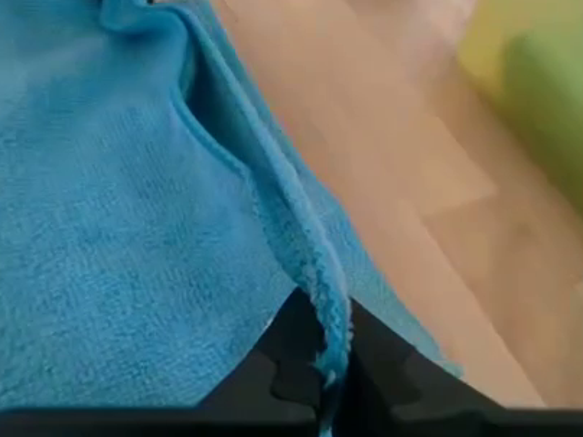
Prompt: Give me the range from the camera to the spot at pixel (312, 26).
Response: Somewhere near 25.1 cm.

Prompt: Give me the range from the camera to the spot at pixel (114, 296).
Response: Somewhere near 13.6 cm.

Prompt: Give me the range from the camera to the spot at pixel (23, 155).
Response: Somewhere near 15.5 cm.

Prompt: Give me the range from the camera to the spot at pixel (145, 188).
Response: Somewhere near 15.7 cm.

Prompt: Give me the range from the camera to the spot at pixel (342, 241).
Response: Somewhere near 16.7 cm.

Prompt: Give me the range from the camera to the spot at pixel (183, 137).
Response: Somewhere near 16.7 cm.

